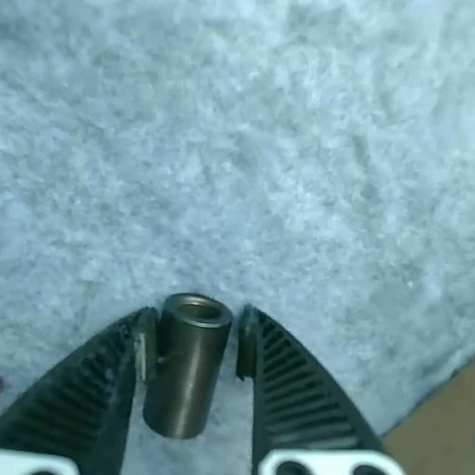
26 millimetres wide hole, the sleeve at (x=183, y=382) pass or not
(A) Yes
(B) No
(A)
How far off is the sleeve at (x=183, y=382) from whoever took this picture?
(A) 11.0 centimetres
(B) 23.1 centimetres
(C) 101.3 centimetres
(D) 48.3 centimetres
(A)
